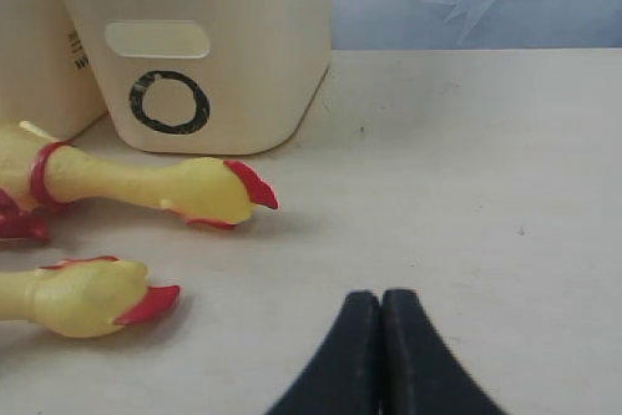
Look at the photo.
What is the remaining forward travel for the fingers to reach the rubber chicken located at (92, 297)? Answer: About 19.7 cm, forward only.
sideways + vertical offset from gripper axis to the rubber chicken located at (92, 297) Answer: You'd move 15.7 cm left and 11.3 cm down.
